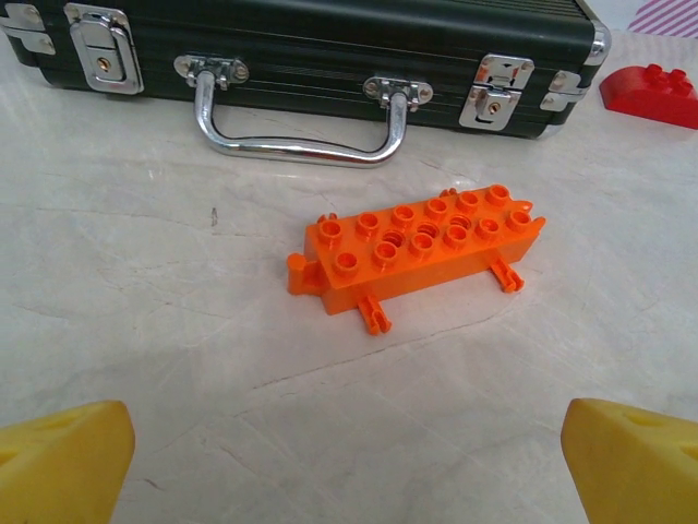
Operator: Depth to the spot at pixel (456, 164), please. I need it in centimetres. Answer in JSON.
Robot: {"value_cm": 23.5}
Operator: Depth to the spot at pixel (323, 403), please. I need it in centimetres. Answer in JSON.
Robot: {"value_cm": 14.6}
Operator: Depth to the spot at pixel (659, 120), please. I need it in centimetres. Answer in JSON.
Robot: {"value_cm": 29.0}
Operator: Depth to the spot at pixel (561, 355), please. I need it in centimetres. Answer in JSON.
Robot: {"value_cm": 16.9}
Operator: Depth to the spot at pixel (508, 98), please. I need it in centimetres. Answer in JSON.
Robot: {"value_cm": 22.3}
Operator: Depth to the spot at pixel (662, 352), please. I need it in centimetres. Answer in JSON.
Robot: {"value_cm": 17.6}
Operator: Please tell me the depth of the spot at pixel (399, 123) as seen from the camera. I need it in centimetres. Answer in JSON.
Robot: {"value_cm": 21.5}
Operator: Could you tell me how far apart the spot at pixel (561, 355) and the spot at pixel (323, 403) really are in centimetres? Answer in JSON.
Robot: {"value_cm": 9.7}
